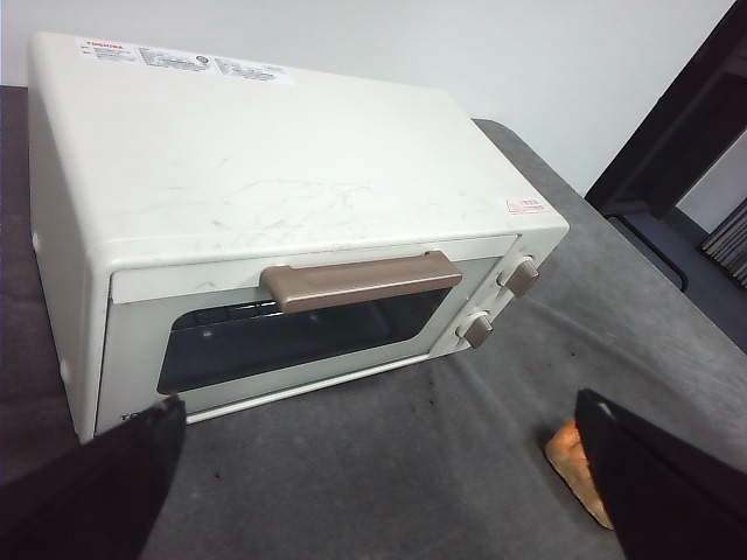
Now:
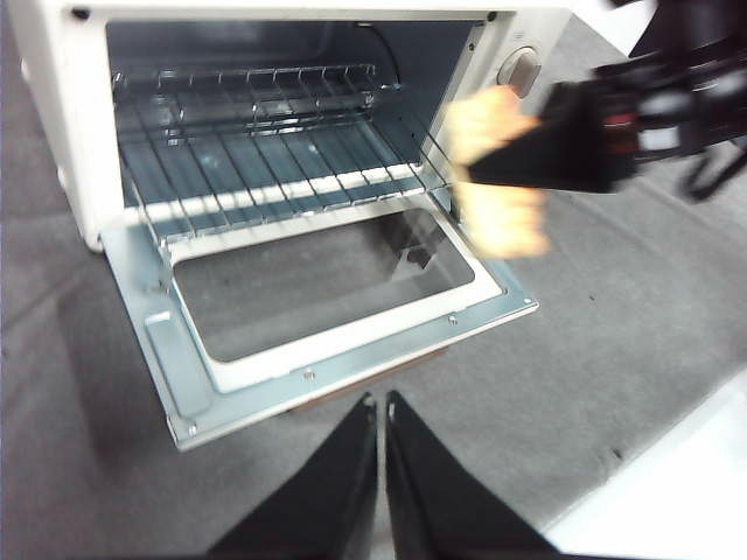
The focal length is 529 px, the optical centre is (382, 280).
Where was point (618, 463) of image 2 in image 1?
out of view
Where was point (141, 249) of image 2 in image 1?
hidden
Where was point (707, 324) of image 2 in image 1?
hidden
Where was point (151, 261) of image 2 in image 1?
hidden
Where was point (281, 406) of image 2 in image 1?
out of view
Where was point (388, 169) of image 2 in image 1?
[387, 350]
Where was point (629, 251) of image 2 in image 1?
hidden
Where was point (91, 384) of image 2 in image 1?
out of view
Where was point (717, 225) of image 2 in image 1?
[685, 394]
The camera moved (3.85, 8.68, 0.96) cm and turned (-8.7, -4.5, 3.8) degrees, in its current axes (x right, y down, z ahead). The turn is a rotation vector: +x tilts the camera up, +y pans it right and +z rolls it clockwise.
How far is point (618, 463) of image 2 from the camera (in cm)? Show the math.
In image 1: out of view, so can't triangulate
Depth ≈ 41.7 cm
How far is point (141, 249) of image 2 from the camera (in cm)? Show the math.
In image 1: hidden, so can't triangulate
Depth ≈ 35.7 cm
